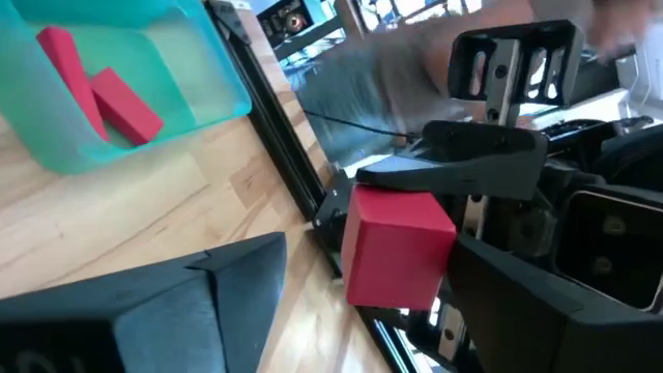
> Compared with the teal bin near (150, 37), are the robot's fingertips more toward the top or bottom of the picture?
The robot's fingertips are closer to the bottom edge than the teal bin near (150, 37).
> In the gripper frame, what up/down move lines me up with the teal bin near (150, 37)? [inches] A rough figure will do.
The up/down offset of the teal bin near (150, 37) from the tool axis, in the gripper's frame, is 3 inches up.
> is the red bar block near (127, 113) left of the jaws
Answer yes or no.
Yes.
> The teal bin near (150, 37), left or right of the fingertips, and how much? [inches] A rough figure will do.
With respect to the gripper tips, the lateral displacement of the teal bin near (150, 37) is 8 inches left.
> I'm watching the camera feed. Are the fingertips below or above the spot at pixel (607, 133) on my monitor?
In the camera image, the fingertips are below the spot at pixel (607, 133).
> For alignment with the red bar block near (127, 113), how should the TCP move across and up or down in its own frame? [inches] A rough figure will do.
To line the gripper up with the red bar block near (127, 113) in its own frame, it should move 7 inches left and 1 inch up.
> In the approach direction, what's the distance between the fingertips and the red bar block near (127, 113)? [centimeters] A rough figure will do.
Projected onto the approach axis, the distance from the fingertips to the red bar block near (127, 113) comes to 17 centimeters.
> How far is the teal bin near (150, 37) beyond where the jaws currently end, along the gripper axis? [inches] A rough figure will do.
The approach depth from the fingertips to the teal bin near (150, 37) is about 11 inches.
